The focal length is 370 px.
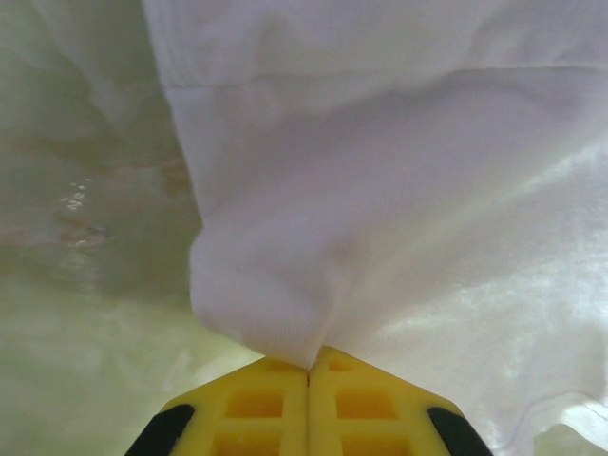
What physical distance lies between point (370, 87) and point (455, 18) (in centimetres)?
2.5

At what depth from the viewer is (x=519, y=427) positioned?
5.83 inches

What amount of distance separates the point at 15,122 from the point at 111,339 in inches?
2.42

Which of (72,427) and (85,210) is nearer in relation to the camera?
(85,210)

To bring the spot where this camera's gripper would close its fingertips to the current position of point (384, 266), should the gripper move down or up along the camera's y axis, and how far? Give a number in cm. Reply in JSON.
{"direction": "up", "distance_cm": 1.9}

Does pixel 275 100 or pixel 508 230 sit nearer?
pixel 275 100

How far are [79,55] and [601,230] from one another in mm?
154

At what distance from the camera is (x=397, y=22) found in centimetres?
8.4

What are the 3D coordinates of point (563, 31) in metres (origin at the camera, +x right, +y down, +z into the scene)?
(0.066, -0.050, 0.094)

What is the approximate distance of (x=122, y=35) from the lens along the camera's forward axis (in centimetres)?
7.8

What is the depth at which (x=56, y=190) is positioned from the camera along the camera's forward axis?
3.47 inches

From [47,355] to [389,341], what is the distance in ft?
0.332

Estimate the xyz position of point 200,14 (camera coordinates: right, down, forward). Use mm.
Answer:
(-22, -45, 78)

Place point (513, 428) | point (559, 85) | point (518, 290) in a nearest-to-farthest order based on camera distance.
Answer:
point (559, 85)
point (518, 290)
point (513, 428)

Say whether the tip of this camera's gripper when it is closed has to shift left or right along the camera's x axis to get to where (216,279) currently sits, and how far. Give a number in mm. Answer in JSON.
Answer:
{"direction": "left", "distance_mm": 22}

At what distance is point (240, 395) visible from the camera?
0.071 metres

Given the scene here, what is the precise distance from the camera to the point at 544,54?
0.096m

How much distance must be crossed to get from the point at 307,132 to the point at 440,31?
3.9cm

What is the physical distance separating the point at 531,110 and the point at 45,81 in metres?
0.117

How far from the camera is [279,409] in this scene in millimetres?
71

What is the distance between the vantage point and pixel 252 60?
0.273 ft

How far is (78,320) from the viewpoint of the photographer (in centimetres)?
10.3

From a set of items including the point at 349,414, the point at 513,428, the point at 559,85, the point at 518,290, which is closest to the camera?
the point at 349,414

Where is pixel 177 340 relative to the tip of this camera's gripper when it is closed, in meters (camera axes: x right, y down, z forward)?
(-0.039, 0.004, 0.015)

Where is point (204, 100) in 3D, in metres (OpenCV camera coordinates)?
(-0.023, -0.029, 0.085)

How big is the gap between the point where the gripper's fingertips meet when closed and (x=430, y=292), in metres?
0.044

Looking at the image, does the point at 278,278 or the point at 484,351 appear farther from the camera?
the point at 484,351
